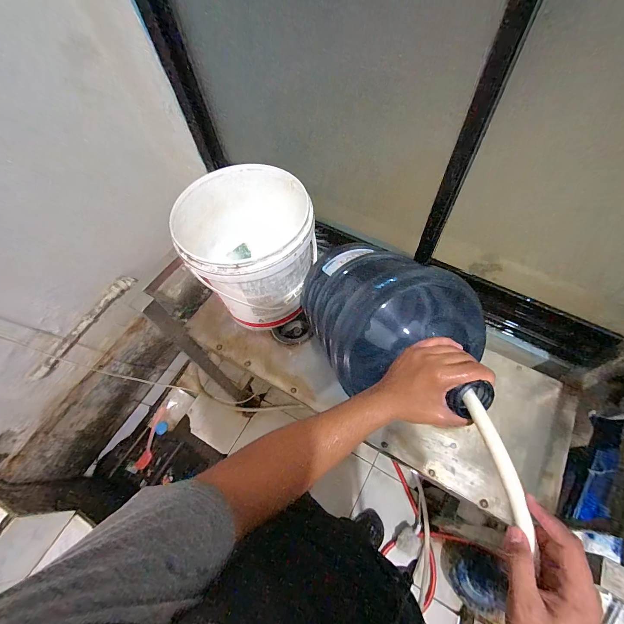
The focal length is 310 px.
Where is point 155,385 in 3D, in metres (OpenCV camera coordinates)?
(-0.712, 0.336, 1.414)

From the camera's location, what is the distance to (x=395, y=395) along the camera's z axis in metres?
0.386

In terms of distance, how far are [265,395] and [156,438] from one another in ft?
1.919

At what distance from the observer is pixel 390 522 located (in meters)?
1.196

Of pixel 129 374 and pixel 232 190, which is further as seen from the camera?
pixel 129 374

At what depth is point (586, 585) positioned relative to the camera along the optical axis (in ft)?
0.824

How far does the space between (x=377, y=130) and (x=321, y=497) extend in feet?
4.151

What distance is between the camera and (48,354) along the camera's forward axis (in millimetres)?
970

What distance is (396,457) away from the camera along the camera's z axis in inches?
28.33

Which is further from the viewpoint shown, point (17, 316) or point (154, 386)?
point (154, 386)

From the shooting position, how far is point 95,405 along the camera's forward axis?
45.37 inches

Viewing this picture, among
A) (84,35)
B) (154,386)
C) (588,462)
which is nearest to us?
(588,462)

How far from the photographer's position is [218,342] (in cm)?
87.0

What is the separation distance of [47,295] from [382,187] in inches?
39.76

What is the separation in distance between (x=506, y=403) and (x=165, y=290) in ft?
4.080

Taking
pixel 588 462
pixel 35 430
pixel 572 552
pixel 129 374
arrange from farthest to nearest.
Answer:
pixel 129 374 → pixel 35 430 → pixel 588 462 → pixel 572 552

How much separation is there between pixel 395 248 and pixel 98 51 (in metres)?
1.021

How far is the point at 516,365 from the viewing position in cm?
76.7

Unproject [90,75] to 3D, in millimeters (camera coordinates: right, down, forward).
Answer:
(-644, -688, 931)

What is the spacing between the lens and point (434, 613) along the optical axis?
3.418 feet

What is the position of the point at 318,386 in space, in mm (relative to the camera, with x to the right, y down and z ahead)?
(18, 195, 792)

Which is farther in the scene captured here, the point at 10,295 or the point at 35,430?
the point at 35,430

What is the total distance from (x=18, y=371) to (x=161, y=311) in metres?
0.555
